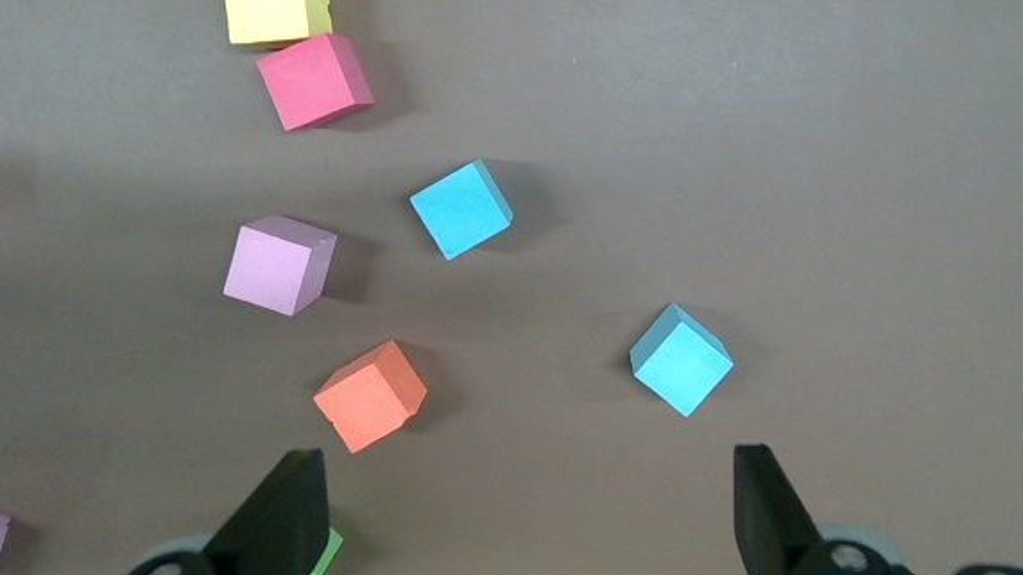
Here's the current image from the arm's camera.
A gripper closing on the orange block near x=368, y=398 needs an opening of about 0.078 meters.
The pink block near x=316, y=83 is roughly 0.073 meters across.
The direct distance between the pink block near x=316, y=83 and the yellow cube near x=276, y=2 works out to 0.068 meters.
